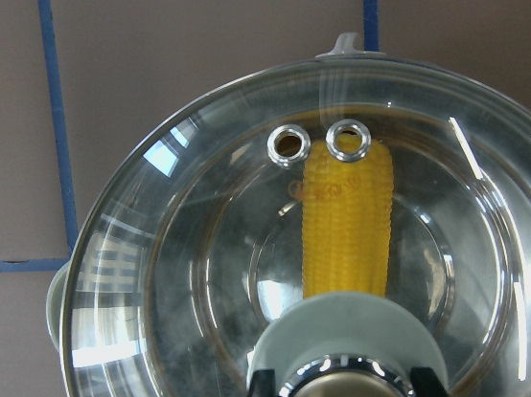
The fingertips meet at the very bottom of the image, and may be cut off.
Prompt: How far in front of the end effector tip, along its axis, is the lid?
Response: Approximately 87mm

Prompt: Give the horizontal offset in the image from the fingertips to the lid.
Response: Left by 80mm

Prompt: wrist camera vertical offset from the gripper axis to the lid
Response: Up by 31mm

